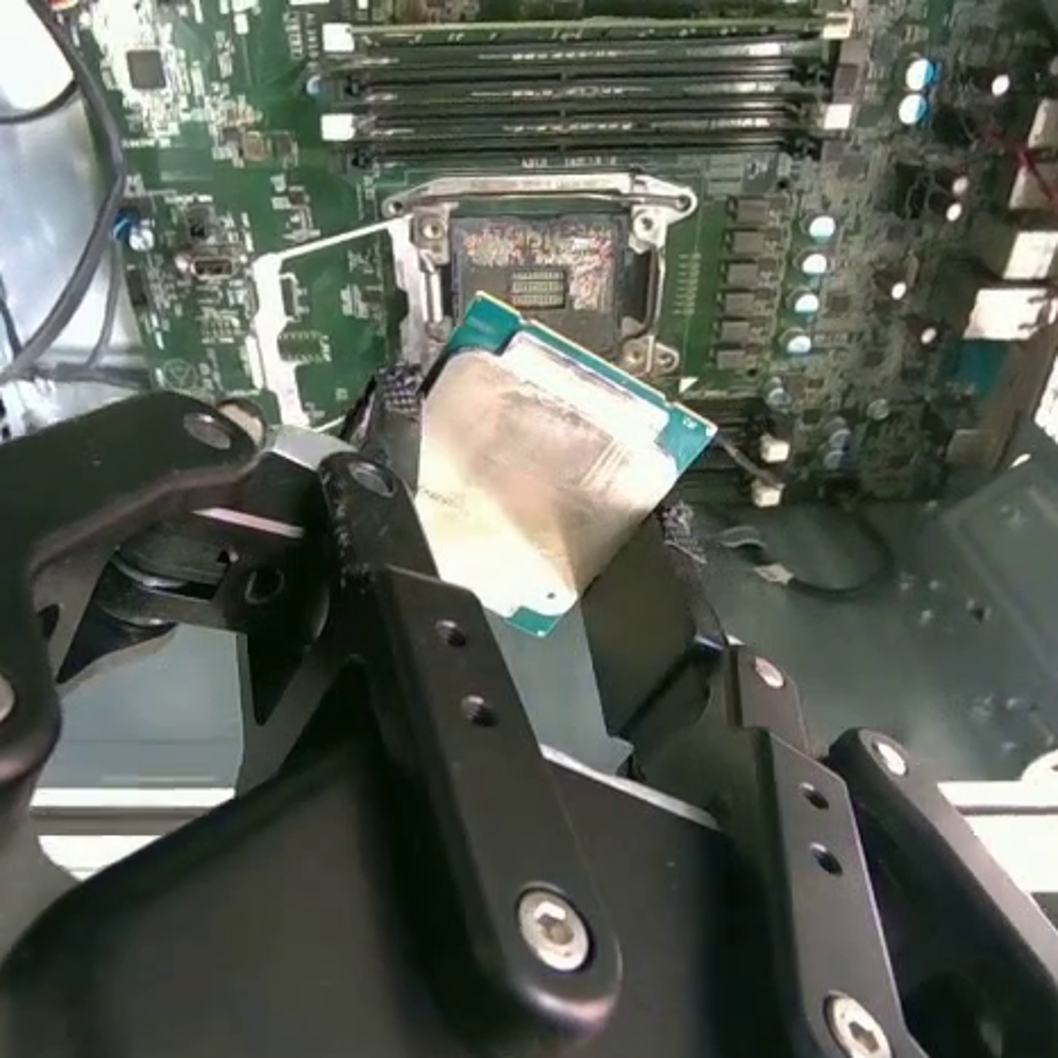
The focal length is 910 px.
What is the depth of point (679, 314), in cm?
31.6
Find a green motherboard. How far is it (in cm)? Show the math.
Location: (729, 194)
Edge pixels: (128, 248), (972, 248)
Size in the image = 972 - 128 = 844 px
Real size: about 28.4 cm
Depth = focal length * real size / size in the image = 910 * 28.4 / 844 = 30.6 cm
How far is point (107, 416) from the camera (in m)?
0.096
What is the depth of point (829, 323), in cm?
31.7
